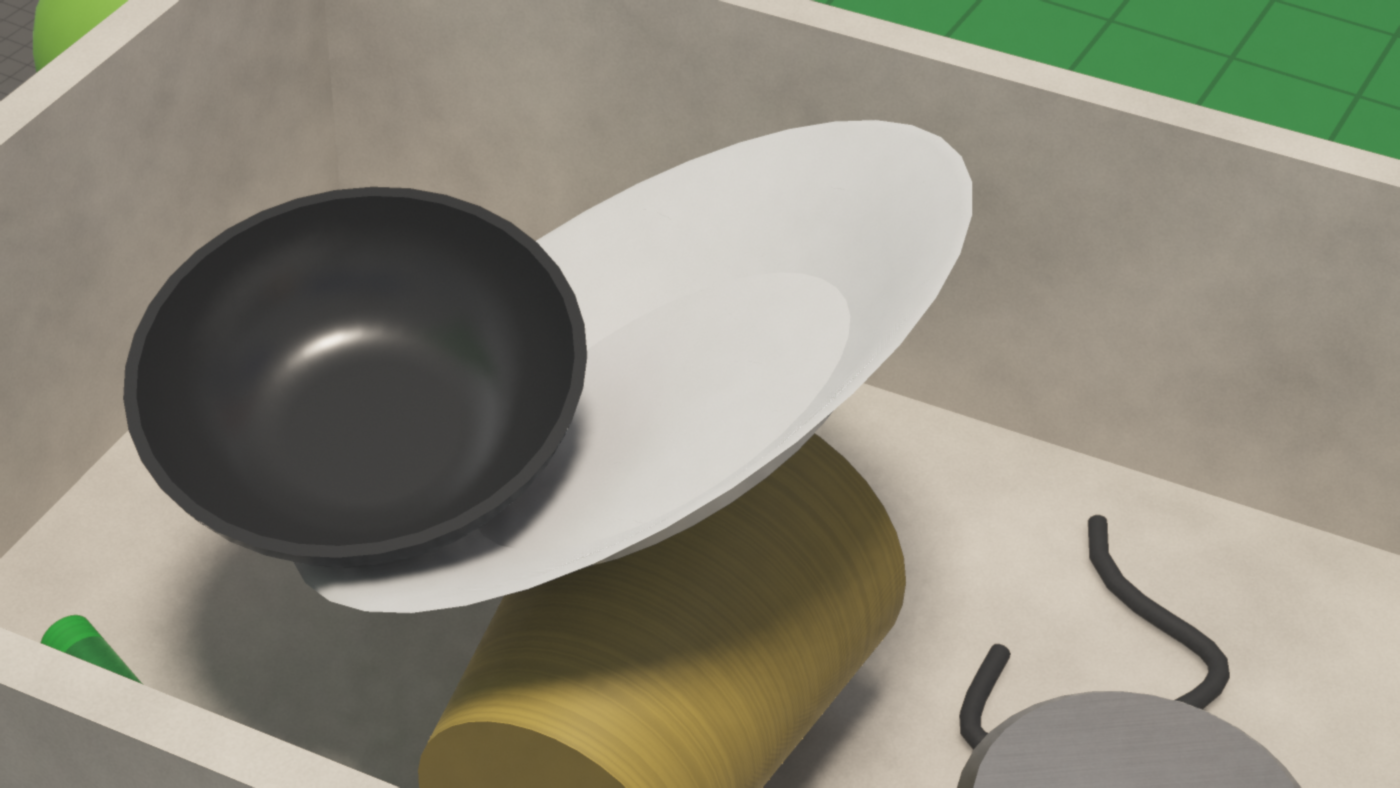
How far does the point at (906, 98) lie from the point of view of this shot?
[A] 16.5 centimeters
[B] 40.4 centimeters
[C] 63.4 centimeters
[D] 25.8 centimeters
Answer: [C]
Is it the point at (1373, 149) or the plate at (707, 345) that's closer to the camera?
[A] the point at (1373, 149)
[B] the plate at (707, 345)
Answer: [B]
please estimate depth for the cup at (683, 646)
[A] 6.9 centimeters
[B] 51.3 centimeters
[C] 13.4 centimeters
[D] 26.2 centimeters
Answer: [B]
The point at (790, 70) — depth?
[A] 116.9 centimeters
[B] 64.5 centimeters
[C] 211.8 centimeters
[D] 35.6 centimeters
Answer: [B]
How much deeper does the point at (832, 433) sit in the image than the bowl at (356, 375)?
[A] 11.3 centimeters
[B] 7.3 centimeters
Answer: [A]
